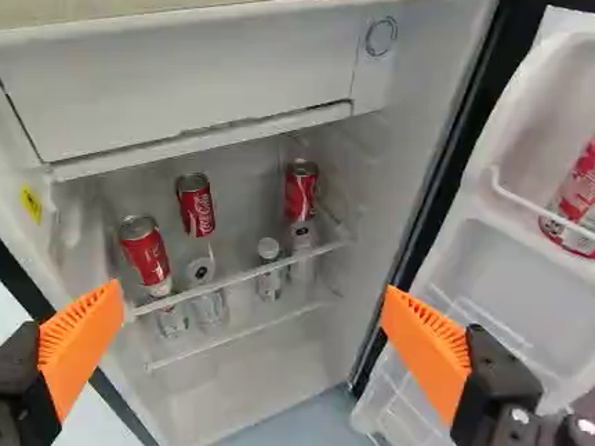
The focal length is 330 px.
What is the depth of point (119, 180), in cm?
62.0
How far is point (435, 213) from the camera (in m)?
0.402
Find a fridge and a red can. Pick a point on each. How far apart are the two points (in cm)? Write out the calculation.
Fridge: pixel (443, 79), depth ≈ 32.8 cm
Red can: pixel (303, 173), depth ≈ 55.4 cm
Offset across the image ≈ 12.6 cm
Depth offset = 55.4 - 32.8 = 22.6 cm
Total distance = sqrt(offset across the image^2 + depth offset^2) = sqrt(12.6^2 + 22.6^2) = 25.9 cm
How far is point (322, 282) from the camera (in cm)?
70.8
